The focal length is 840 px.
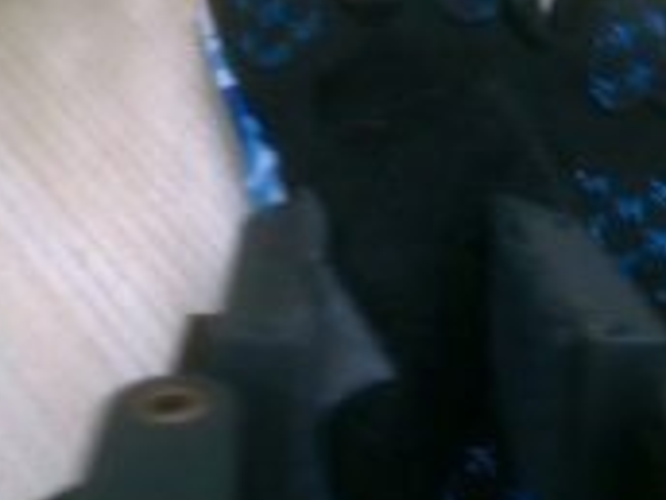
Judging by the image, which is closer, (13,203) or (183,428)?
(183,428)

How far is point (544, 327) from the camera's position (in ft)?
0.25

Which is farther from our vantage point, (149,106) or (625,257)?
(149,106)

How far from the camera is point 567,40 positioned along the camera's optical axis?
10.5 cm

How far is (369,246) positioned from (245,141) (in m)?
0.02

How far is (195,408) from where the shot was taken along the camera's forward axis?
0.220 feet

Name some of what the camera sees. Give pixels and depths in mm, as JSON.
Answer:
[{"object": "black glove", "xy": [586, 137], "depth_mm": 99}]

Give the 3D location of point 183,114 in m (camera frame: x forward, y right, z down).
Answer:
(0.123, -0.022, -0.020)

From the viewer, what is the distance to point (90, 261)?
4.54 inches

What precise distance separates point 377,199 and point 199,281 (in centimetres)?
3.2

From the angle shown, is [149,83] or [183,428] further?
[149,83]

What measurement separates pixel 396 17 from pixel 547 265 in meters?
0.04

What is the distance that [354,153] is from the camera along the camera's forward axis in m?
0.10

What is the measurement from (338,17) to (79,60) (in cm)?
4.4

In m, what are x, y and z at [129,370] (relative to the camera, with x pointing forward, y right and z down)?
(0.111, -0.027, 0.016)

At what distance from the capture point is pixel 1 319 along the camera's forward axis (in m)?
0.11

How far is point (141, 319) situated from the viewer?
11.3 cm

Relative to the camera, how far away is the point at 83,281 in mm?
114
